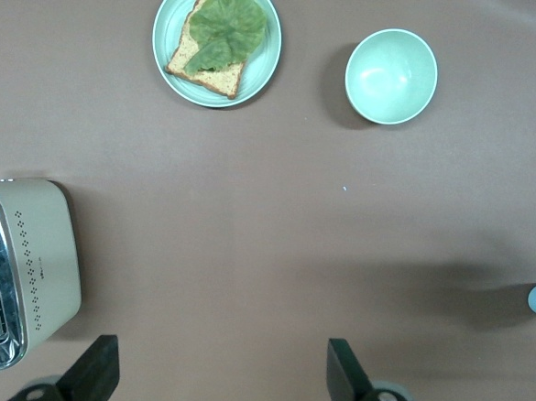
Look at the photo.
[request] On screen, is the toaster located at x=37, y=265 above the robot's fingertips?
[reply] Yes.
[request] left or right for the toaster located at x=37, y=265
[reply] Easy: left.
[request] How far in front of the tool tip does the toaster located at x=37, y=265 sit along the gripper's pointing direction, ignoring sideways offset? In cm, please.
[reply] 32.5 centimetres ahead.
